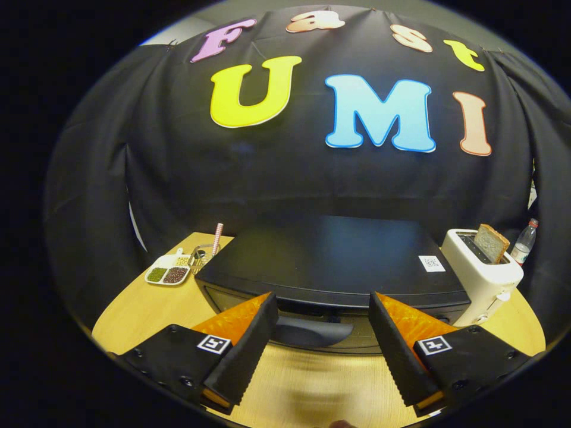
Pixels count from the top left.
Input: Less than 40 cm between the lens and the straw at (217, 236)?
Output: No.
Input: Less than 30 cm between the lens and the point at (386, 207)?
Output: No.
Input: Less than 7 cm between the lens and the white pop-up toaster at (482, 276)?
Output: No.
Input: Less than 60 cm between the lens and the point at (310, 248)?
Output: Yes.
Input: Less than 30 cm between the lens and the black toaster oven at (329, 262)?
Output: Yes.
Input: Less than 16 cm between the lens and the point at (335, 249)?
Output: No.
